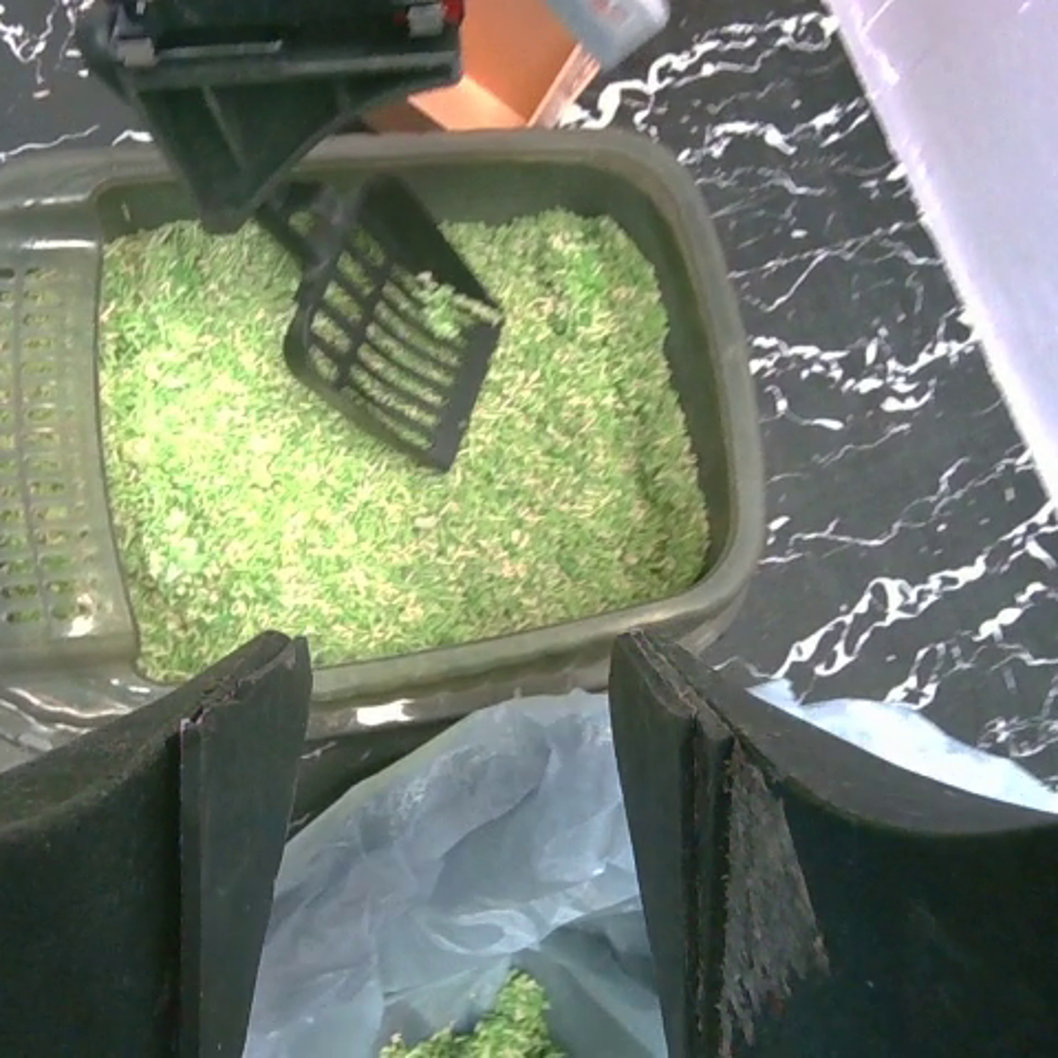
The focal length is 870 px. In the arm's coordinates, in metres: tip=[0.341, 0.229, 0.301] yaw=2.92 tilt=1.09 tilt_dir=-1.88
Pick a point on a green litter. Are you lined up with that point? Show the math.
Green litter: at (263, 516)
Where the gripper would land if lowered straight down: (355, 678)
Gap right in the image: about -0.041 m
Gap up in the image: about 0.078 m
Image right, in the arm's axes = (cos(yaw), sin(yaw)) = (cos(2.92), sin(2.92)) = (-0.976, 0.220)
Image up, in the arm's axes = (-sin(yaw), cos(yaw)) = (-0.220, -0.976)
Move = gap right * image right + gap up * image up = -0.041 * (-0.976, 0.220) + 0.078 * (-0.220, -0.976) = (0.023, -0.085) m
New position = tip + move = (0.341, 0.229) + (0.023, -0.085) = (0.364, 0.144) m
Distance to move = sqrt(0.023^2 + (-0.085)^2) = 0.088 m
Lined up (within 0.02 m)? 0.088 >= 0.02, so no
